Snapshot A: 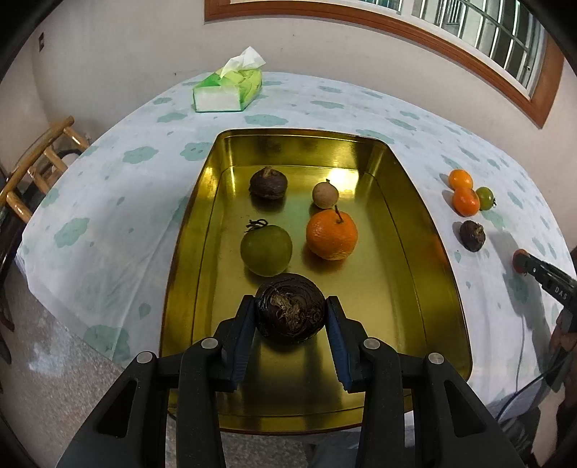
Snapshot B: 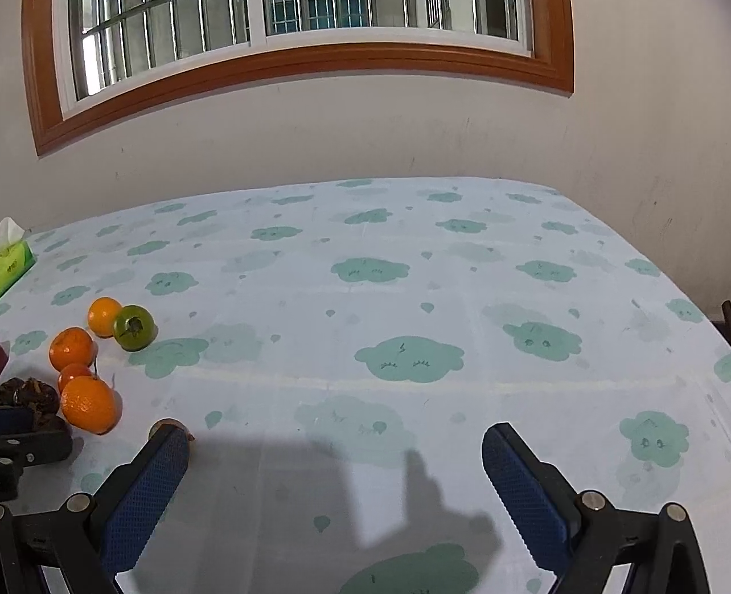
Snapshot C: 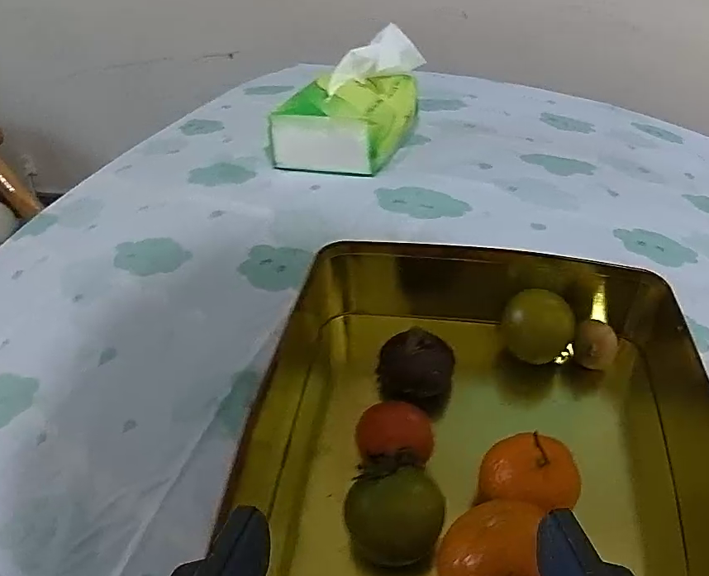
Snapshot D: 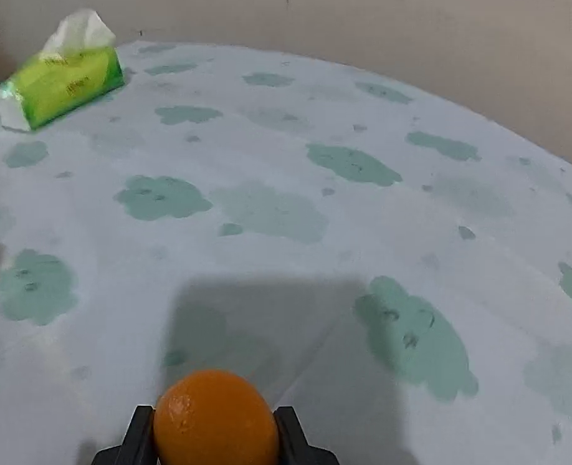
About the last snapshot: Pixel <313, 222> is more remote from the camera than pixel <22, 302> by 5.1 cm.
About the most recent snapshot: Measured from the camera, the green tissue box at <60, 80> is 33.9 cm away.
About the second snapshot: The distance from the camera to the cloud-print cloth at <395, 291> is 29.8 cm.
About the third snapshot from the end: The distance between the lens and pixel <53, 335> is 25.4 cm.
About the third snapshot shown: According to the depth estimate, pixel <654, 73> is 67.8 cm from the camera.
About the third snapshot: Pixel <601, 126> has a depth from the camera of 51.7 cm.
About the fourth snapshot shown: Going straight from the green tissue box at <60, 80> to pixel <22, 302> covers 29.1 cm.
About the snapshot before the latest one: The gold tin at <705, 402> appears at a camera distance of 16.4 cm.
